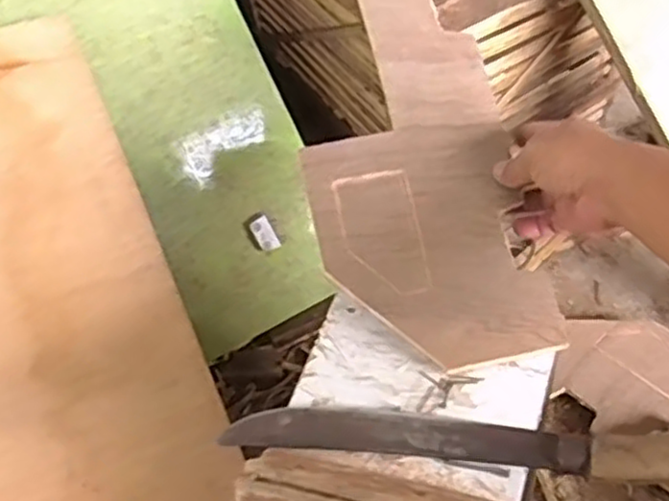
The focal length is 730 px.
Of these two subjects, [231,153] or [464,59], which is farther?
[231,153]

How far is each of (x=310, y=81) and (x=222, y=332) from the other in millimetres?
320

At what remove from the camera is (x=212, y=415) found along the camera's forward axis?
697 mm

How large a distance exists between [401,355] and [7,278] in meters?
0.369

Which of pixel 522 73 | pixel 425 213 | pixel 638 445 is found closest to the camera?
pixel 638 445

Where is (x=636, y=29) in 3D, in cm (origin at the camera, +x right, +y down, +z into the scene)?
(28.0, -20.3, 66.4)

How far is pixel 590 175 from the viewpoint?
0.462 m

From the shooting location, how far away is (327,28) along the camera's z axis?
0.794 m

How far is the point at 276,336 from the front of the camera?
2.943 feet

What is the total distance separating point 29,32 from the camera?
0.693 m

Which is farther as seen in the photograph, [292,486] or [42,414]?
[42,414]

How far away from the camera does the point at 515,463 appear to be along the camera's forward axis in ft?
1.534

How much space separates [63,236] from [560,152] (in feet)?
1.465

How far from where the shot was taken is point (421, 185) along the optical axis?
1.858 feet

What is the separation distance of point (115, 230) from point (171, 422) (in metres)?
0.181

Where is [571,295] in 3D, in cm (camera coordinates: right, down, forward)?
(31.0, 5.8, 91.6)

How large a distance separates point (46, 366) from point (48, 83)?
24.5 cm

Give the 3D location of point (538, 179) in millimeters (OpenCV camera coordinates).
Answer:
(145, -49, 506)

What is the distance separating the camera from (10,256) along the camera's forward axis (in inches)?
27.25

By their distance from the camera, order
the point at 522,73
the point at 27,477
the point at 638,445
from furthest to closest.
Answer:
the point at 522,73 > the point at 27,477 > the point at 638,445

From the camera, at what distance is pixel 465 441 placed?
0.479 meters

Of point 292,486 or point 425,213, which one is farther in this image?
point 425,213

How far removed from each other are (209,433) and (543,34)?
0.512 metres
